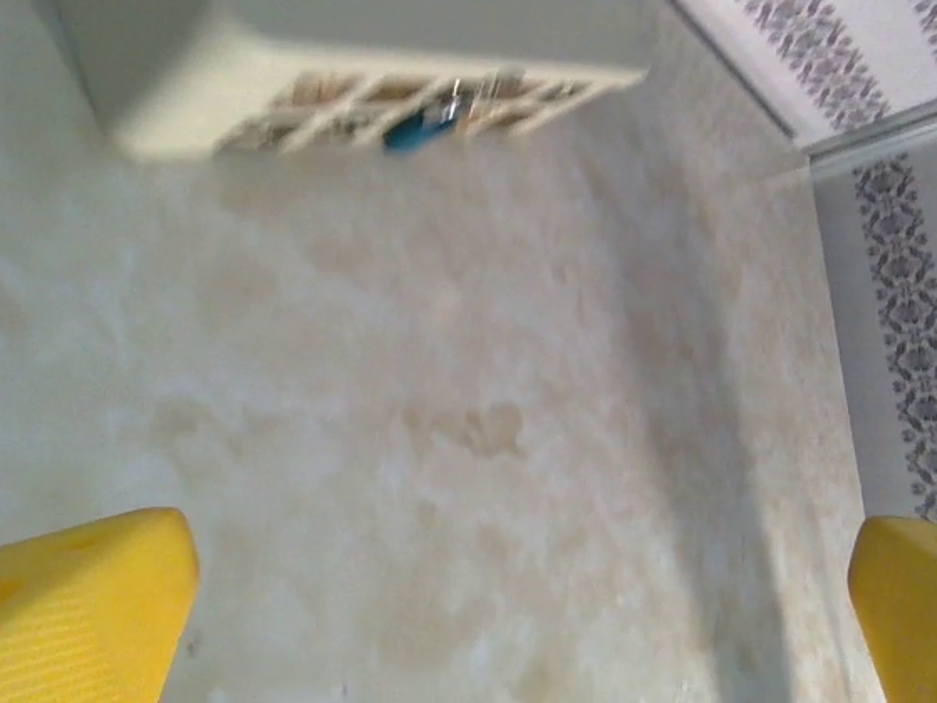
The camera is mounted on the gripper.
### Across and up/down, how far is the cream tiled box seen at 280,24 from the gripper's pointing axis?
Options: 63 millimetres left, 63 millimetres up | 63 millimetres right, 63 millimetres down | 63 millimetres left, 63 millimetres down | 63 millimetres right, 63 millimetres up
63 millimetres left, 63 millimetres up

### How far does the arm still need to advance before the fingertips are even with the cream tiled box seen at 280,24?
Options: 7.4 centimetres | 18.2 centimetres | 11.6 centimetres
11.6 centimetres

